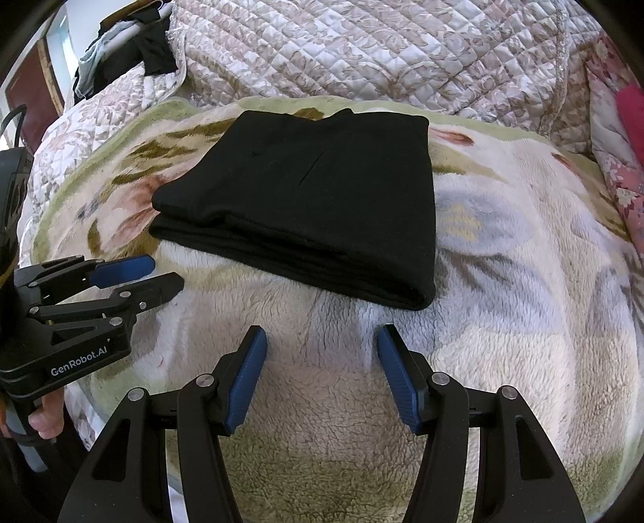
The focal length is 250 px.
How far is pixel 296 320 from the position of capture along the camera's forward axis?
0.122 meters

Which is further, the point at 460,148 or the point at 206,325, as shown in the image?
the point at 460,148

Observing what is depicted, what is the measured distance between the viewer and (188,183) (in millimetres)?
160

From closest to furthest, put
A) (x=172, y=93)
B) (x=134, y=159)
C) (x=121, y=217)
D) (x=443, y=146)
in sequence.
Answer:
(x=443, y=146) → (x=121, y=217) → (x=134, y=159) → (x=172, y=93)

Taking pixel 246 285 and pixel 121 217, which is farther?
pixel 121 217

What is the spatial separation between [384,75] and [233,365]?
42.8cm

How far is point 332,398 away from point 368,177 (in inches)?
4.94

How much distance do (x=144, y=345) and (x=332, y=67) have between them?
455mm

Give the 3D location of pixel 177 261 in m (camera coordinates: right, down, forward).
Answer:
(-0.104, -0.005, 0.158)

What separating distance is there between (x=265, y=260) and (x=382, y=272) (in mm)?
67

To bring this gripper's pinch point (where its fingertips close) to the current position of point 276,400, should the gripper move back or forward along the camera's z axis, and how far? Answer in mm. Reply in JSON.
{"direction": "back", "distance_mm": 30}

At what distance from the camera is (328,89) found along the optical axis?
0.349 metres

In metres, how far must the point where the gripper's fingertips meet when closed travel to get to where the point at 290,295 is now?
0.029

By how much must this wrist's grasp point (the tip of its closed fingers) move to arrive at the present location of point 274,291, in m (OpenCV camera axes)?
(-0.026, -0.024, 0.004)

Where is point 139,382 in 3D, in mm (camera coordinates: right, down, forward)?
(-108, 68, 107)

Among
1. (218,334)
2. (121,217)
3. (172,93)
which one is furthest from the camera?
(172,93)

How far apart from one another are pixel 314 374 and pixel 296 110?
35.6 centimetres

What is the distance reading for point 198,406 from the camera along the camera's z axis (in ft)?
0.197

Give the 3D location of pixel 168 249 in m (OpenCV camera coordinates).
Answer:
(-0.120, -0.015, 0.168)

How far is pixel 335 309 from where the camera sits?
4.89 inches

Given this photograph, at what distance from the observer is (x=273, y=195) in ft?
0.458

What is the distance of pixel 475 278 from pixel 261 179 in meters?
0.151

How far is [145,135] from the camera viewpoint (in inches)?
13.42

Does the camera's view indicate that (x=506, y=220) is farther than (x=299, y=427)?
Yes

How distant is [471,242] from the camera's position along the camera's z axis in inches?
5.61

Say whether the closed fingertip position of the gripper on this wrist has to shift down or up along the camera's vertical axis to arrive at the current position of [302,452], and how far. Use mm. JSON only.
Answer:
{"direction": "down", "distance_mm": 42}

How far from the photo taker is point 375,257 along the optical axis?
0.106 m
